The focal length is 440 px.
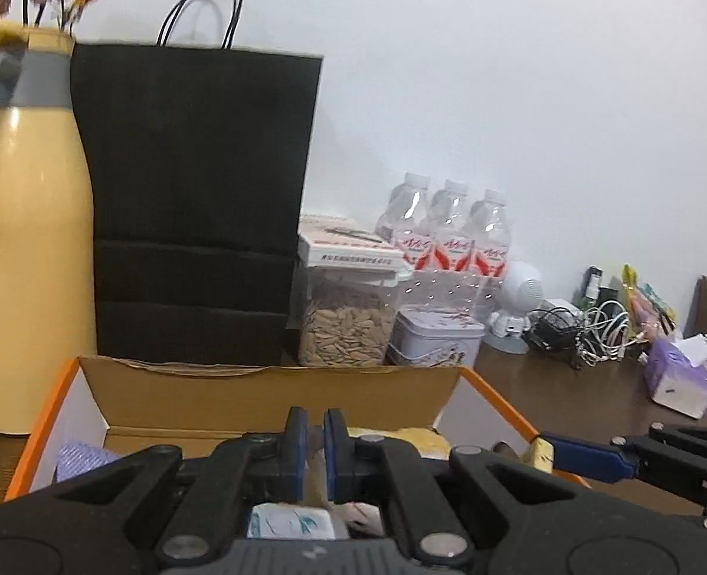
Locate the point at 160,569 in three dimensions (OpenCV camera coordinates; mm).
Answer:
(-28, 42, 51)

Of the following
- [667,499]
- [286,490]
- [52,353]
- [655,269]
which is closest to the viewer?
[286,490]

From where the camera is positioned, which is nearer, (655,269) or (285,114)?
(285,114)

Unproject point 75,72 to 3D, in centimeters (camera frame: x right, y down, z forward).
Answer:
(-25.9, -21.2, 32.3)

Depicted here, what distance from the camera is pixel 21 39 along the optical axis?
0.199 meters

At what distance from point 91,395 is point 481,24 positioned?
643 mm

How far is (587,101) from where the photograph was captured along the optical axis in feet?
2.032

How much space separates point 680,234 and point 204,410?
1.019 metres

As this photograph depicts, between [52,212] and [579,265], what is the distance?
77.9 cm

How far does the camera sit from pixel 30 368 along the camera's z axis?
0.837 ft

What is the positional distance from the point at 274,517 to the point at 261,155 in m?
0.321

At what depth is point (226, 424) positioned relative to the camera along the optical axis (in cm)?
32.9

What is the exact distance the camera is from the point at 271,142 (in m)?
0.396

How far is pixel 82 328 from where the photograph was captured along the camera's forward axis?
0.297 m

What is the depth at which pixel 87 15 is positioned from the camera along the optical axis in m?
0.378

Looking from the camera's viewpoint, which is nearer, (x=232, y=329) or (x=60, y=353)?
(x=60, y=353)

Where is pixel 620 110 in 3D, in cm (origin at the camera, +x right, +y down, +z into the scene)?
(48.9, -32.3, 64.5)

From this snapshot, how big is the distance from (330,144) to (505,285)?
317mm

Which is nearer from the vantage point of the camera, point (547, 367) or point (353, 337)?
point (353, 337)

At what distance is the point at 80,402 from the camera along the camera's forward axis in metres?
0.258

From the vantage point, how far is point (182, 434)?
0.317 meters

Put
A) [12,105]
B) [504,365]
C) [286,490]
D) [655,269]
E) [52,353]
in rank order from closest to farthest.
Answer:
[286,490]
[12,105]
[52,353]
[504,365]
[655,269]

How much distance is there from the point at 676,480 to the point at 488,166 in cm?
53.1
